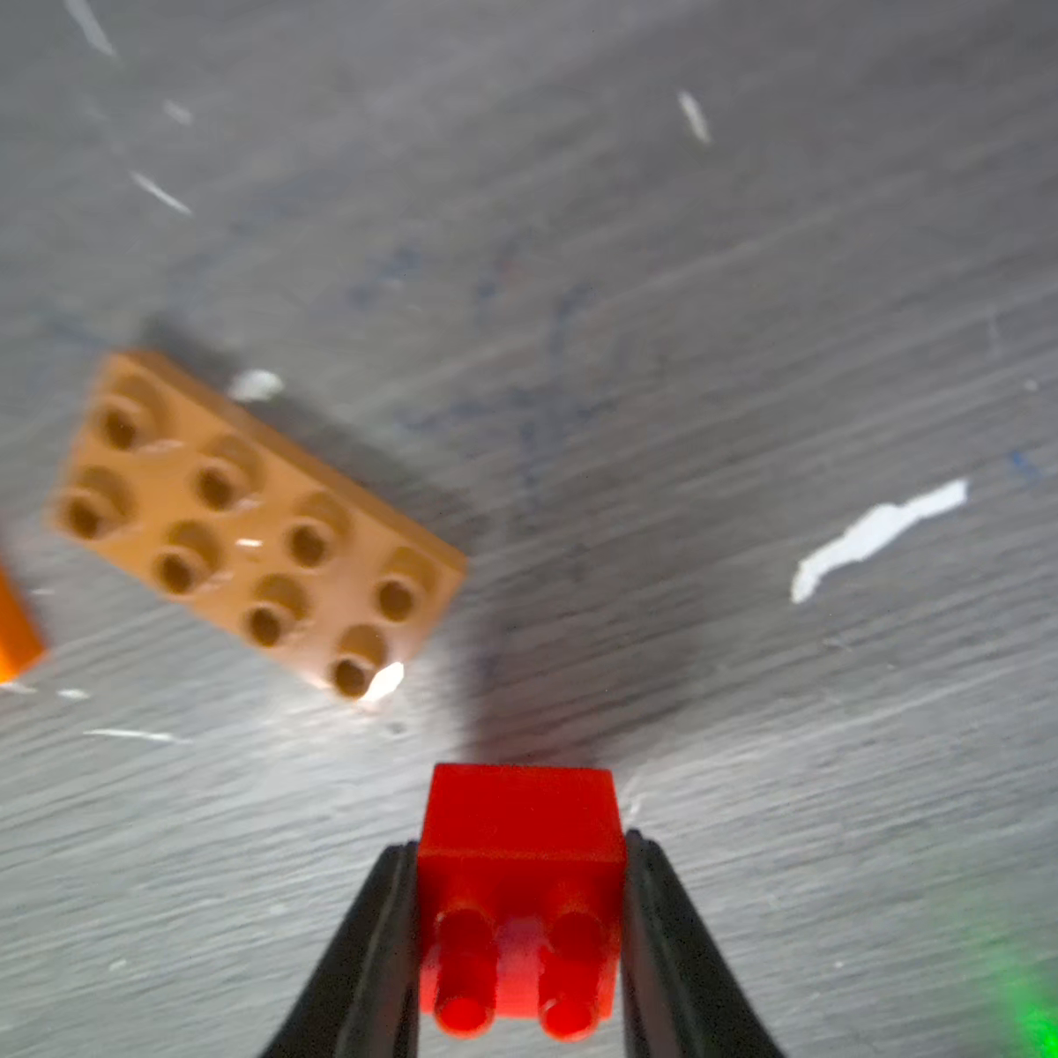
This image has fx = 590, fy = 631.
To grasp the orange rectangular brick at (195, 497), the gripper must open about 1.3 inches.
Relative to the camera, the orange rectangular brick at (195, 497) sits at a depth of 3.6 inches.
